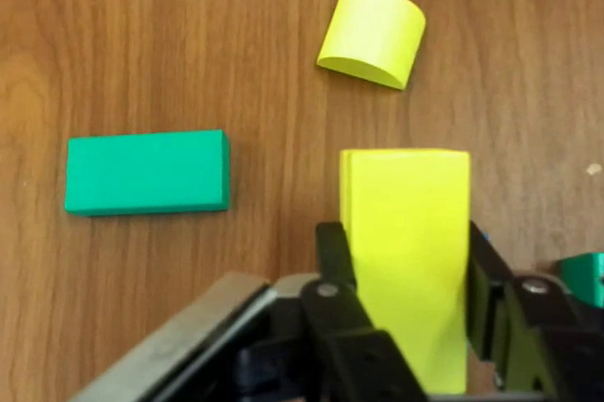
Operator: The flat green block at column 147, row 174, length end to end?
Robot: 6.1cm
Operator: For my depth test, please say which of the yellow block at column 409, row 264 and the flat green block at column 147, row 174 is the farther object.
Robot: the flat green block
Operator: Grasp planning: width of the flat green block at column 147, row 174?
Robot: 3.0cm
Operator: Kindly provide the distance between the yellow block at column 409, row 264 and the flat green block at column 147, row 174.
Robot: 11.0cm
